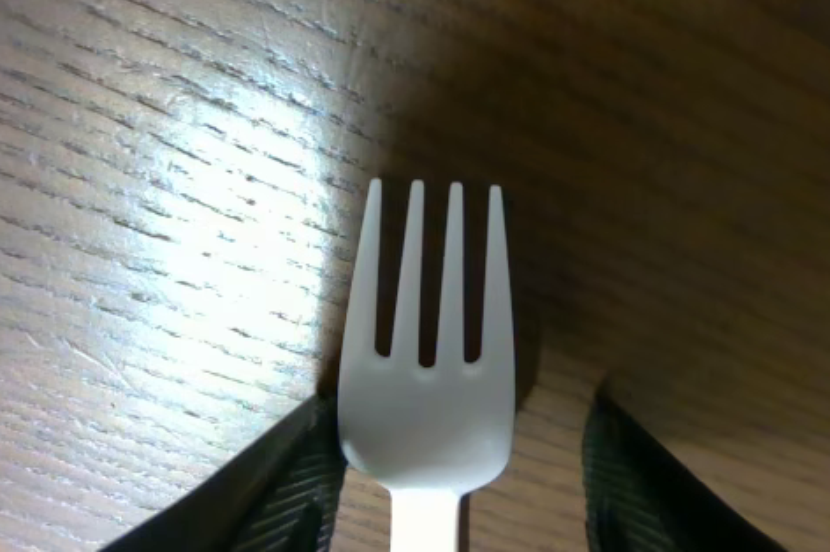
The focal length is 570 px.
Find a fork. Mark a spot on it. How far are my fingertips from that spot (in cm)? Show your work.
Where the fingertips would meet: at (456, 443), depth ≈ 9.5 cm
Fork: at (424, 417), depth ≈ 8.1 cm
Ahead = object depth - fingertip depth = 8.1 - 9.5 = -1.4 cm
Right of the fingertips ≈ -0.4 cm
Down from the fingertips ≈ -0.9 cm
Total distance = √(ahead² + right² + down²) = √((-1.4)² + (-0.4)² + (-0.9)²) = 1.7 cm
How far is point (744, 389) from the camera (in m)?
0.092
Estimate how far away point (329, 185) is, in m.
0.076
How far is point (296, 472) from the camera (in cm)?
7.1
